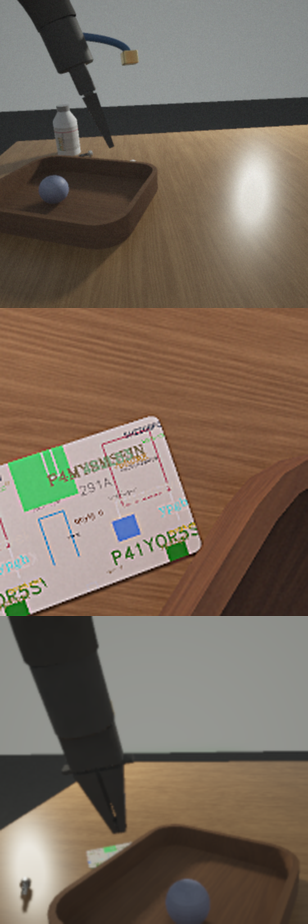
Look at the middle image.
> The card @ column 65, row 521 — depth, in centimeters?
20.9
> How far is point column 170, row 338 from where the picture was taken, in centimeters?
22.0
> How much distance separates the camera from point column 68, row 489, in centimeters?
21.0
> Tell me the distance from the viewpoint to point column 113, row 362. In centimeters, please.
21.6
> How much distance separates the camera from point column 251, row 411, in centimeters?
22.3
